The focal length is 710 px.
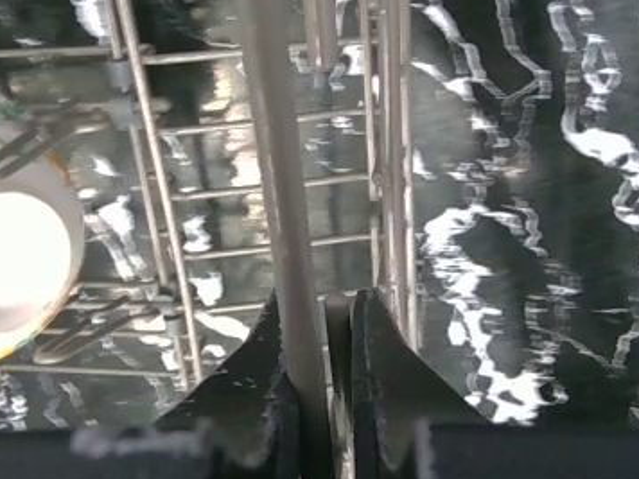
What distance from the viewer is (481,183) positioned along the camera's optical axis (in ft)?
1.097

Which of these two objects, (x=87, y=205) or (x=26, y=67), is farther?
(x=87, y=205)

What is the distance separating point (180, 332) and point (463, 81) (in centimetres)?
21.6

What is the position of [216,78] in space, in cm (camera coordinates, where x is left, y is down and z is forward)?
(4.8, -7.5, 32.6)

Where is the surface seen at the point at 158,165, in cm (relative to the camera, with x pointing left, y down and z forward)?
(7.8, -3.6, 34.3)

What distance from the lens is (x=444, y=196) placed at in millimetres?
341

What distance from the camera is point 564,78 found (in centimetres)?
30.2

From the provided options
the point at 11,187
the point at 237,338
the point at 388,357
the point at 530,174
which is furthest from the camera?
the point at 237,338

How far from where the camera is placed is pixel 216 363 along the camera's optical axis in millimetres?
420

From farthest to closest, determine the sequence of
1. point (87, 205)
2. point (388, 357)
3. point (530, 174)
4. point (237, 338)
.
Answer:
point (237, 338) > point (87, 205) > point (530, 174) > point (388, 357)

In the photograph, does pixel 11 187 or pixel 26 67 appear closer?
pixel 11 187

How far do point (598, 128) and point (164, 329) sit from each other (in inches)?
10.18

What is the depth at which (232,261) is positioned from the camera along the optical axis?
0.379 m

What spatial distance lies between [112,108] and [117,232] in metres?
0.074

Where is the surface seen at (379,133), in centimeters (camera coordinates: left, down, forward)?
(-2.8, -5.0, 33.0)

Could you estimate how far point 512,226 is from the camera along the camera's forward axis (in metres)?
0.344

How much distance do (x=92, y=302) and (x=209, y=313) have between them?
0.227 ft

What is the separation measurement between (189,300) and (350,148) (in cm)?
13.3

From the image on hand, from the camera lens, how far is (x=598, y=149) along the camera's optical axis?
317 mm

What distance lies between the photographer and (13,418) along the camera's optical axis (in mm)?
472

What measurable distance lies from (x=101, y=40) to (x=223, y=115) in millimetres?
66

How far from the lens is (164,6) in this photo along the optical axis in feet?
1.023

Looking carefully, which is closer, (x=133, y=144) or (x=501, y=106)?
(x=501, y=106)
